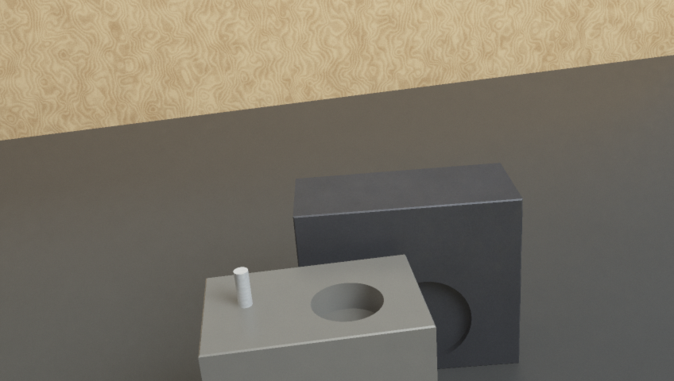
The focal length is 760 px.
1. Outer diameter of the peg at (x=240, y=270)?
~0.005 m
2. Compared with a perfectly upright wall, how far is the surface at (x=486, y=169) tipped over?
~90°
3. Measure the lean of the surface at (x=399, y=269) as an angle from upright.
~90°
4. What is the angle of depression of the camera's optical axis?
~23°
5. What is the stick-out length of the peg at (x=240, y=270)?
~0.013 m
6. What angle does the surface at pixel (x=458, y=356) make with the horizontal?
~90°
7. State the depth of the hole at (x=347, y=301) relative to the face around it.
~0.011 m
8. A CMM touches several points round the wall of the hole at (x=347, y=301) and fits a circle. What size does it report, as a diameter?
~0.025 m
